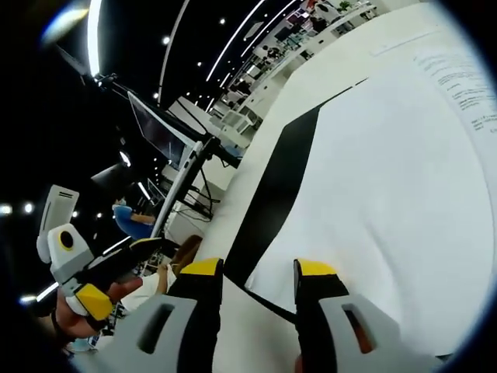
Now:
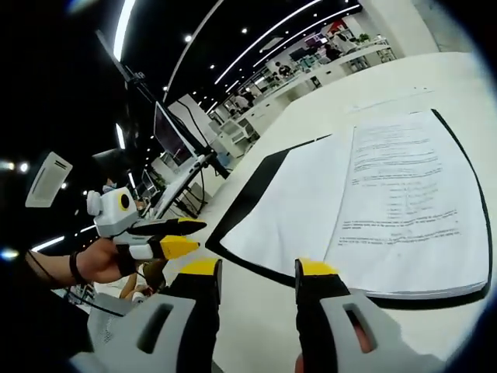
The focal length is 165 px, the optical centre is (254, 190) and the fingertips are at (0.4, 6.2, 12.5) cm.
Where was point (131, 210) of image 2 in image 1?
[79, 249]
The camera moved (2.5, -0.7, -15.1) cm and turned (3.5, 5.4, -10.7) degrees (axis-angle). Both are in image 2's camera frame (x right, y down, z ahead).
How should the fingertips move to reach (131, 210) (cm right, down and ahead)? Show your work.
In image 1: (79, 249)
Lens distortion: too large to triangulate
Depth by eye ≈ 21.6 cm
Right of the camera ≈ -20.4 cm
Down from the camera ≈ 3.4 cm
From the fingertips = (right, down, depth) - fingertips = (-20.4, 3.4, 21.6) - (0.4, 6.2, 12.5) = (-20.8, -2.8, 9.1) cm
Between the fingers? no
